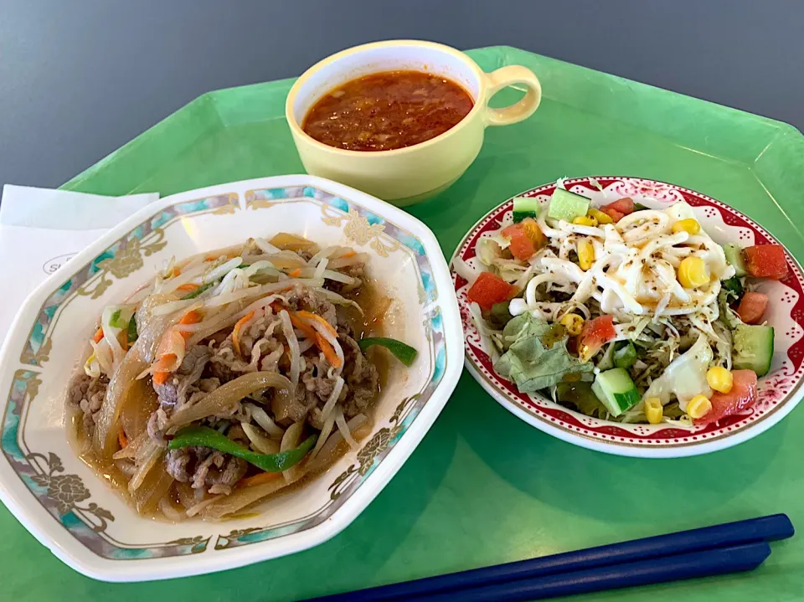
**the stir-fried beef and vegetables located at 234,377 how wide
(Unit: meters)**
0.146 m or so.

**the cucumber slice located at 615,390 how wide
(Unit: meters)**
0.020 m or so.

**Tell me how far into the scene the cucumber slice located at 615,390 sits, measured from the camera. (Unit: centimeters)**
The cucumber slice located at 615,390 sits about 37.1 cm away.

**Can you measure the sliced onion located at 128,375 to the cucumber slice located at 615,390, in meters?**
0.211 m

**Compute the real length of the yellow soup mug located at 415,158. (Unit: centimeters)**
Approximately 13.0 cm.

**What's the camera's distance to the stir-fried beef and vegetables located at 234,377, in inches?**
About 14.9 in from the camera.

